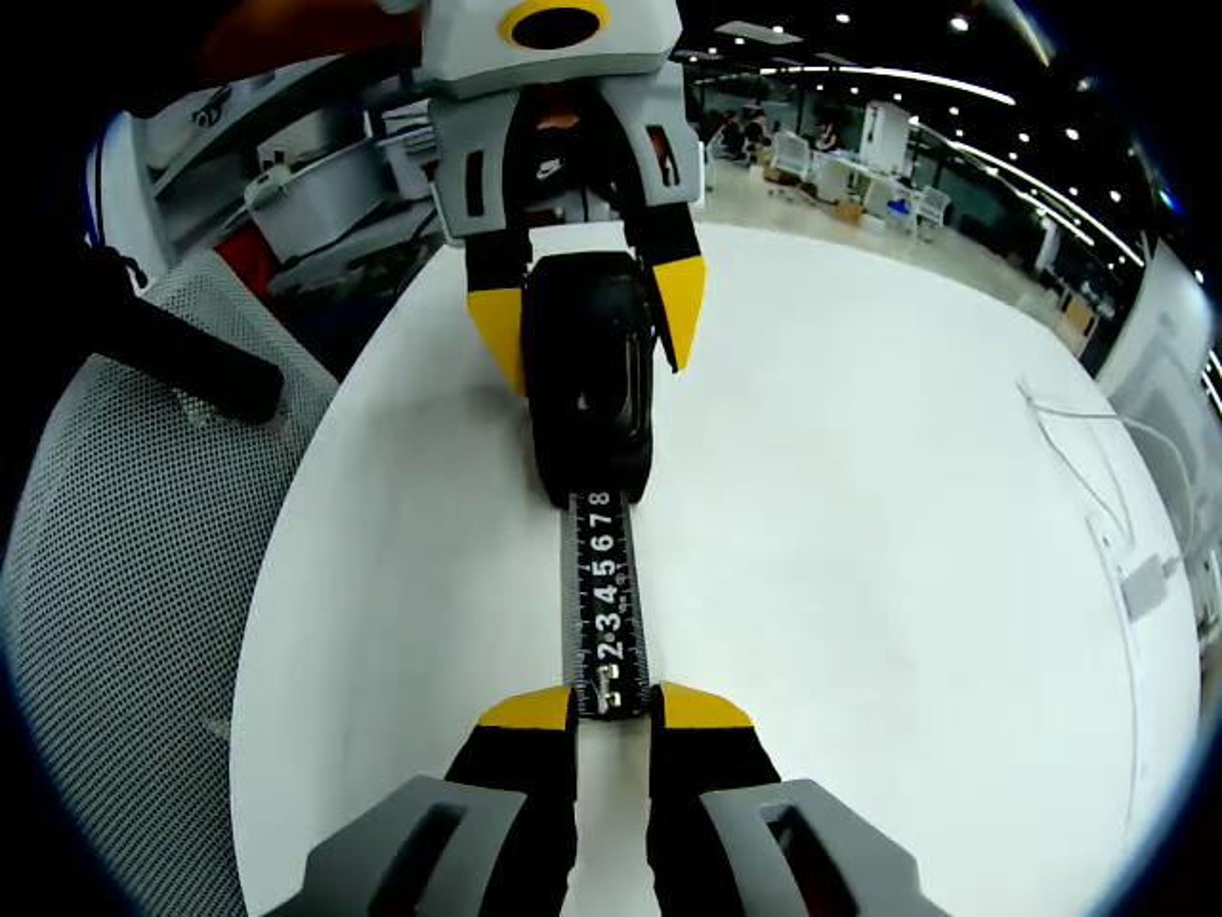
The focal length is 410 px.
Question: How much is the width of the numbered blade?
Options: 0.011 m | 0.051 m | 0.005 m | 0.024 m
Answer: 0.024 m

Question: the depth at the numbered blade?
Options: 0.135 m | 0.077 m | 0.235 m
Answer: 0.135 m

